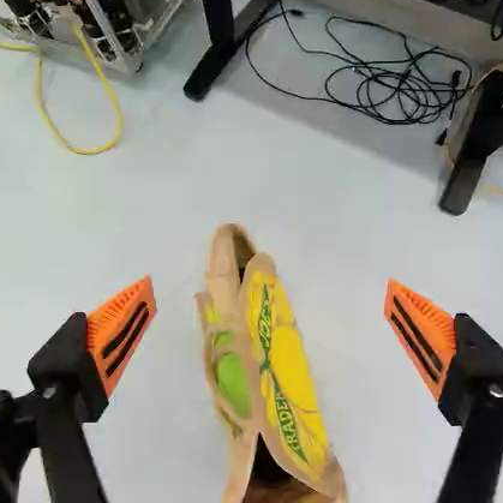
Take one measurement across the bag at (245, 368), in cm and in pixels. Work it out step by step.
Actual size: about 22.4 cm
Opposite edges: (206, 374), (305, 360)
Size in pixels = sqrt((305 - 206)^2 + (374 - 360)^2) = 100 px
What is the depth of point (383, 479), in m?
0.637
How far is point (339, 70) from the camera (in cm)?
100.8
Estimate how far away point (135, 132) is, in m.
0.915
